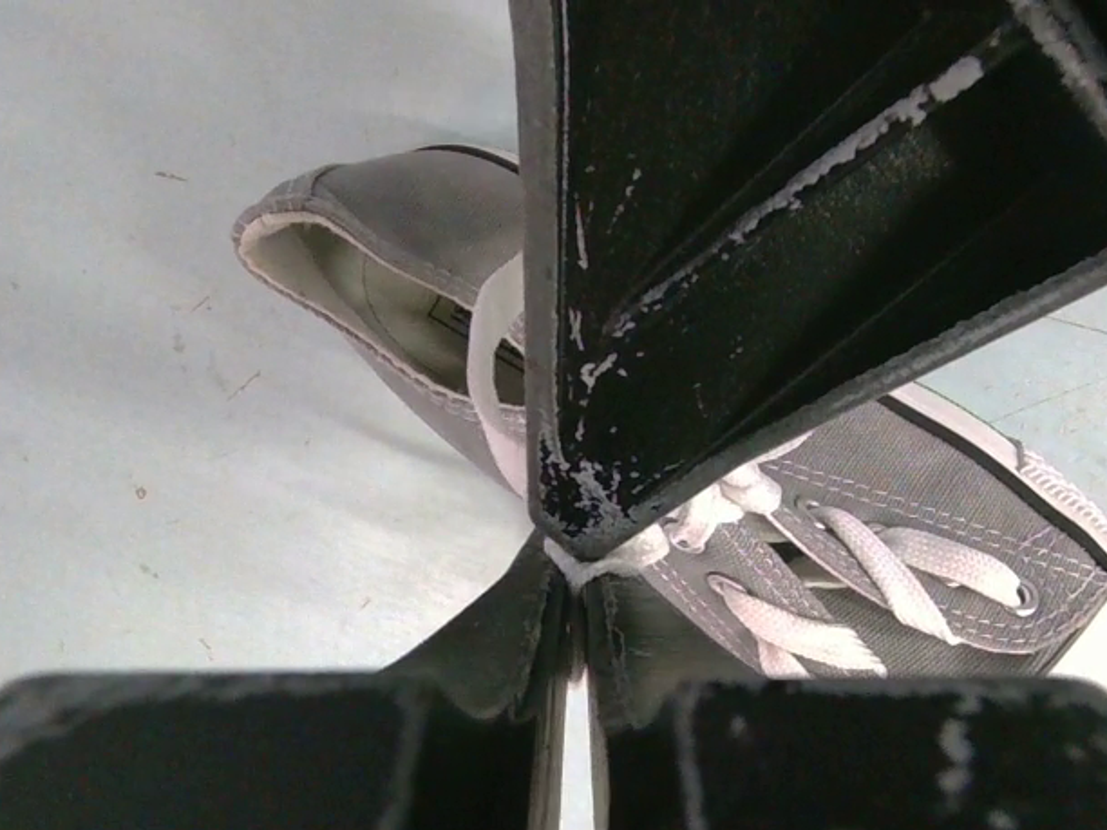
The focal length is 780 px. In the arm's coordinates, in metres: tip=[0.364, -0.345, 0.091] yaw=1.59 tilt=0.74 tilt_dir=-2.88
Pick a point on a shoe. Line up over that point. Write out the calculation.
Shoe: pixel (898, 550)
Where the gripper would land: (634, 451)
Offset right in the image ≈ 0.066 m
Offset up in the image ≈ -0.010 m
Image right, in the arm's axes = (cos(yaw), sin(yaw)) = (cos(1.59), sin(1.59)) = (-0.019, 1.000)
Image up, in the arm's axes = (-sin(yaw), cos(yaw)) = (-1.000, -0.019)
Move = offset right × image right + offset up × image up = 0.066 × (-0.019, 1.000) + (-0.010) × (-1.000, -0.019) = (0.009, 0.066) m
New position = tip + move = (0.364, -0.345) + (0.009, 0.066) = (0.373, -0.279) m
Distance to move = √(0.009² + 0.066²) = 0.067 m
Lined up before the move (within 0.02 m)? 0.067 ≥ 0.02, so no
